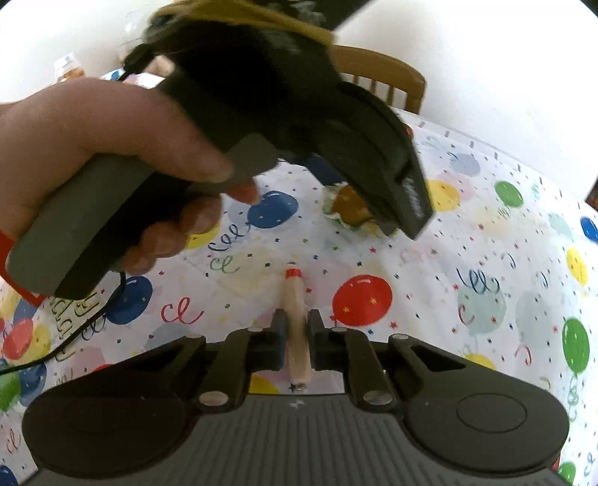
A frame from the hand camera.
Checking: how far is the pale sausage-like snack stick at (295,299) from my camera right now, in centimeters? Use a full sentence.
Relative to the camera, the pale sausage-like snack stick at (295,299) sits at a depth of 15.2 centimeters.

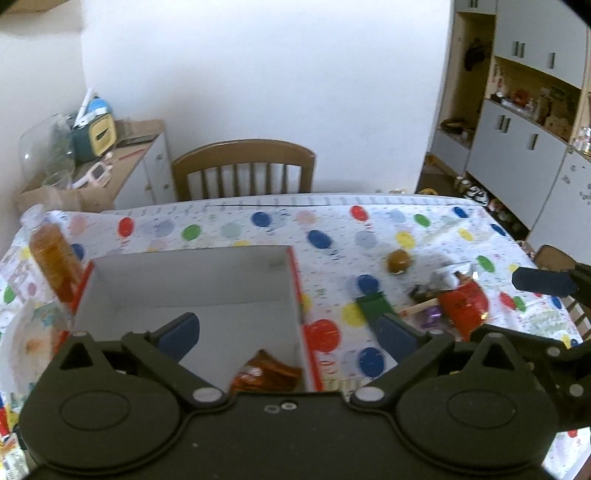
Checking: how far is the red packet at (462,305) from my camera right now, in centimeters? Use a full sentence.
Relative to the camera, the red packet at (462,305) sits at a depth of 33.6 centimeters.

